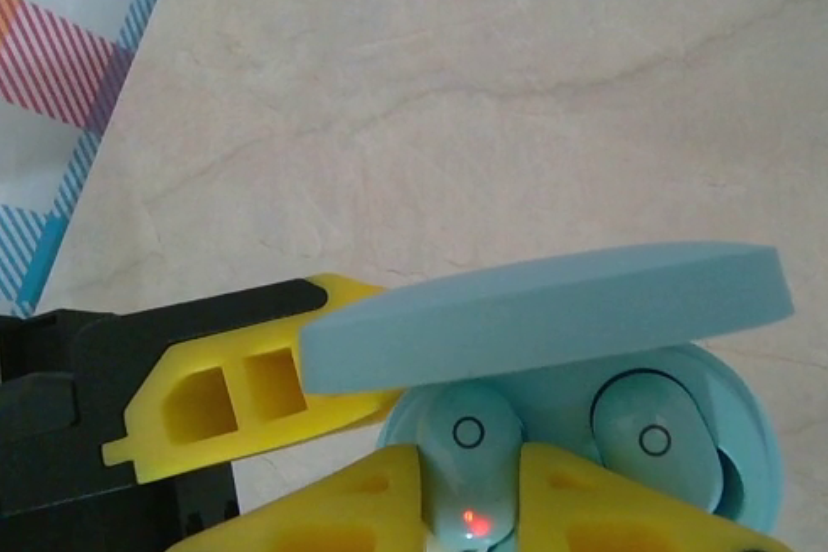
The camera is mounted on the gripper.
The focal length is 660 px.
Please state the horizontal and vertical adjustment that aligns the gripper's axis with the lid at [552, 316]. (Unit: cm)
Right by 0.8 centimeters, up by 3.7 centimeters
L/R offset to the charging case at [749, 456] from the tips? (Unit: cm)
Right by 3.8 centimeters
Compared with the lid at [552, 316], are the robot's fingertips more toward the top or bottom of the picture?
Bottom
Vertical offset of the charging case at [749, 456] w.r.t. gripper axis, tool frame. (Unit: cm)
Up by 0.5 centimeters
